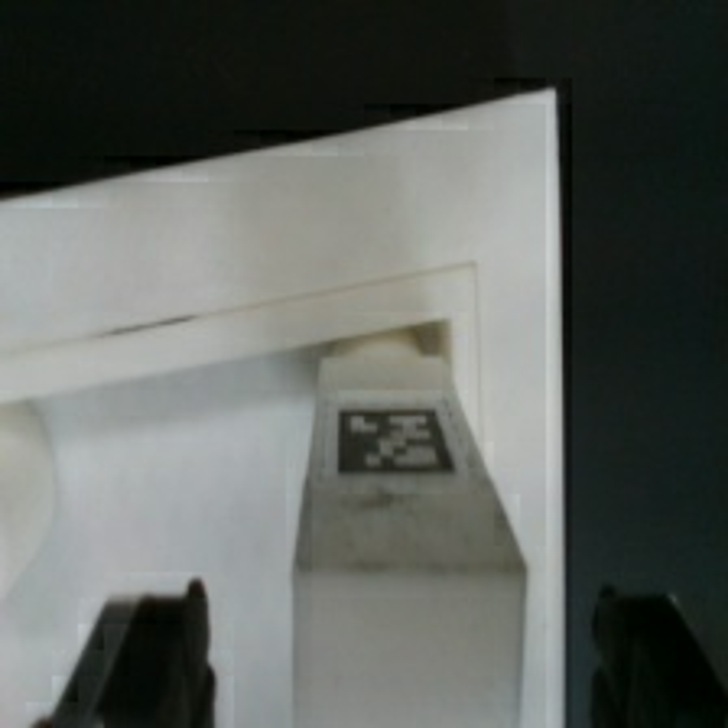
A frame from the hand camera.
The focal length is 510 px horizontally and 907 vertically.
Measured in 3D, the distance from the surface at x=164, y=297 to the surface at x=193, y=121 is 0.04 meters.
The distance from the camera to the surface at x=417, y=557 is 0.07 meters.
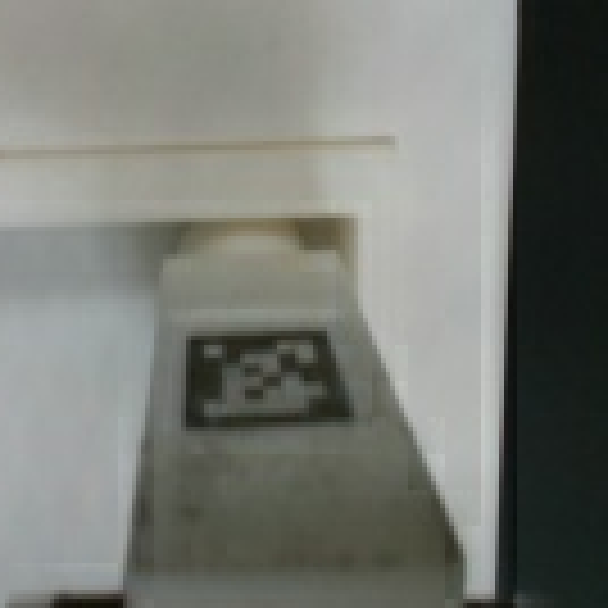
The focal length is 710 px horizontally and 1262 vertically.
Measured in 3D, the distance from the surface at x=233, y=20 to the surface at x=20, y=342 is 0.07 meters.
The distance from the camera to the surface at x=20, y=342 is 0.15 meters.
